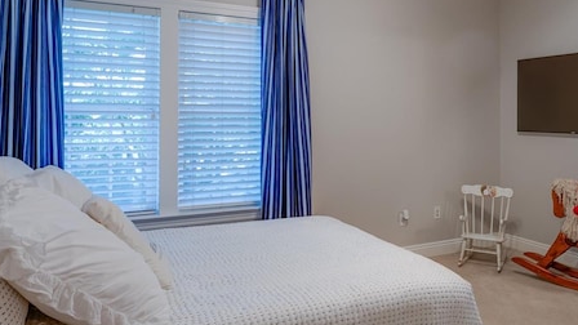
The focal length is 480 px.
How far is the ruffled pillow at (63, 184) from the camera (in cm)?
204.3
